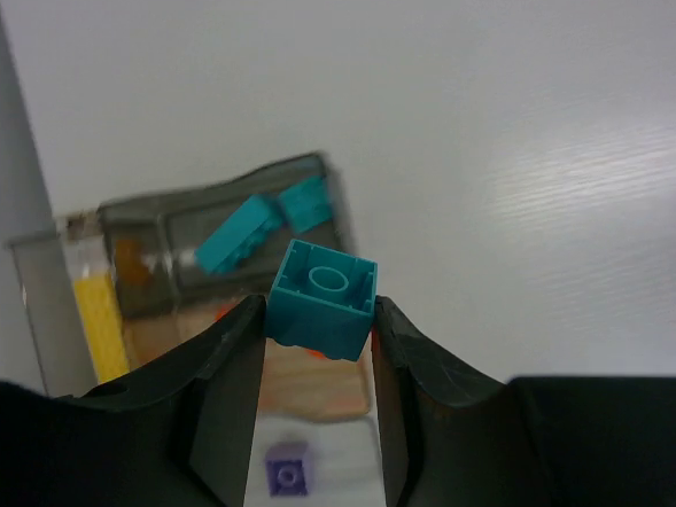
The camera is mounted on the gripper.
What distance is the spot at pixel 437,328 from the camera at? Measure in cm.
32.1 cm
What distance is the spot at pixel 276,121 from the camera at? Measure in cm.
33.3 cm
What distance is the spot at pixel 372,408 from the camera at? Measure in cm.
33.4 cm
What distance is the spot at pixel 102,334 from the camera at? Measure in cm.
35.9 cm
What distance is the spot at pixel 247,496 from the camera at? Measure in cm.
35.9 cm
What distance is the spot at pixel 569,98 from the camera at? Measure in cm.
29.3 cm
